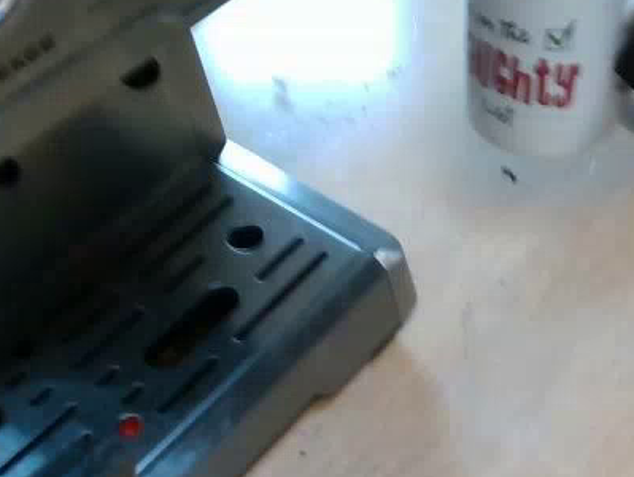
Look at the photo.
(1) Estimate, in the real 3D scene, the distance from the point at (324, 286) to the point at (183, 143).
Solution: 0.113 metres.
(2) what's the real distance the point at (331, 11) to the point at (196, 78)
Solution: 0.236 metres.
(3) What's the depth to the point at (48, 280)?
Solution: 0.471 metres.
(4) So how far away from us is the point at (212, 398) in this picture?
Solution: 0.423 metres.
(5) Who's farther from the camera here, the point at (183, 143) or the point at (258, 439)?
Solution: The point at (183, 143).
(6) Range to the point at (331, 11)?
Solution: 0.705 metres.
